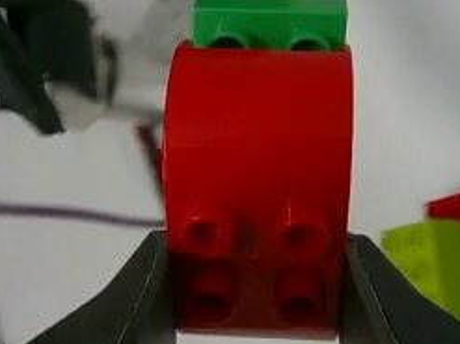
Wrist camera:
The longest measurement of the red lego @ <257, 119> is around 2.0 inches.
The red lego @ <257, 119> has a width of 1.2 inches.
The depth of the green brick @ <230, 21> is 5.7 inches.
Seen from the camera, the red lego @ <257, 119> lies at a depth of 4.8 inches.
